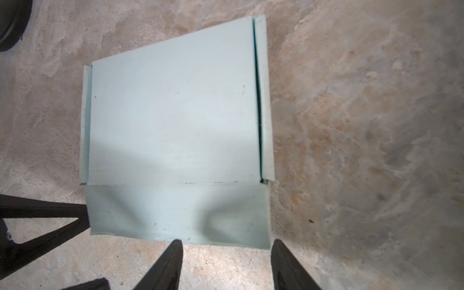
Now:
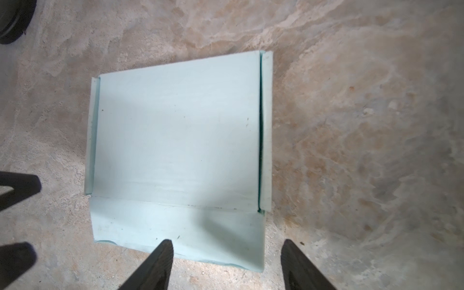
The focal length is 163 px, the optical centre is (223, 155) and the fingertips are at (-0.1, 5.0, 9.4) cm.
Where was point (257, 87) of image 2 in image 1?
[252, 51]
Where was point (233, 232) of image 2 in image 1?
[236, 207]
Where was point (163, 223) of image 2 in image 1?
[161, 206]
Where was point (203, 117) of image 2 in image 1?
[198, 90]
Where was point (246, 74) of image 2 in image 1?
[240, 40]
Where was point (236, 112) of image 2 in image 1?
[232, 80]
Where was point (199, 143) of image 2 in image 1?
[195, 117]
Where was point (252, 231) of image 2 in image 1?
[256, 204]
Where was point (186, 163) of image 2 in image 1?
[183, 139]
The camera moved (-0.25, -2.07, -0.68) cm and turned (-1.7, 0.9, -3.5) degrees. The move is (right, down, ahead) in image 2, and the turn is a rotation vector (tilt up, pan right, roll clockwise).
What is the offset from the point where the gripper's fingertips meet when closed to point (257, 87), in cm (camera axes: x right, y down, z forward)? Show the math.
In image 1: (252, 51)
Lens distortion: small
With the camera's turn undone = (252, 51) rotated by (1.7, -0.9, 3.5) degrees = (256, 46)
Disparity in y = 46 - 87 = -41 px
Pixels from centre = 46 - 155 = -109 px
Depth = (focal length * move down - pixels from centre * move ahead) / disparity = (163 * (-2.07) - (-109) * (-0.68)) / (-41) = (-337.41 - 74.12) / (-41) = -411.53 / (-41) = 10.0 cm
Right of the camera: about 2.1 cm
Down from the camera: about -3.9 cm
Offset = (right, down, depth) - fingertips = (2.1, -3.9, 10.0) - (-0.1, 5.0, 9.4) = (2.2, -8.9, 0.6) cm
Between the fingers? no
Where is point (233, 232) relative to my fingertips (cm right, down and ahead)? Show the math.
In image 1: (236, 207)
Lens distortion: small, but non-square pixels can throw off triangulation
Depth: about 10.8 cm
Right of the camera: about 0.7 cm
Down from the camera: about 4.7 cm
Offset = (right, down, depth) - fingertips = (0.7, 4.7, 10.8) - (-0.1, 5.0, 9.4) = (0.8, -0.3, 1.4) cm
Between the fingers? maybe
